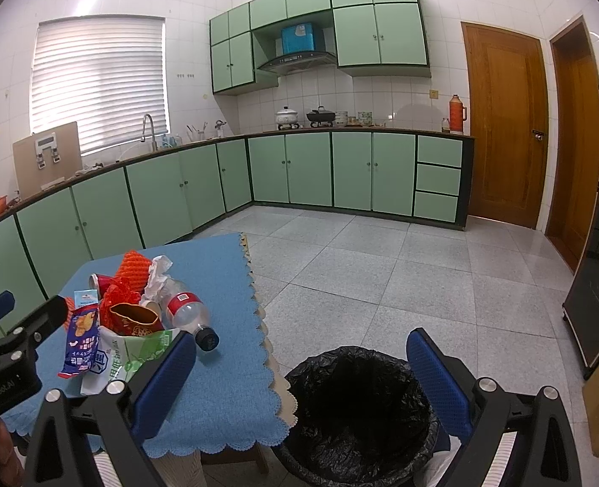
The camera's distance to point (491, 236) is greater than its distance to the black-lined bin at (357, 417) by 1.18 m.
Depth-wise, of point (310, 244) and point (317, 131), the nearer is point (310, 244).
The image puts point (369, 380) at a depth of 0.54 m.
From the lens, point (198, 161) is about 2.02 m away.
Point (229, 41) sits 2.16 m from the camera.
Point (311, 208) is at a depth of 2.51 m.
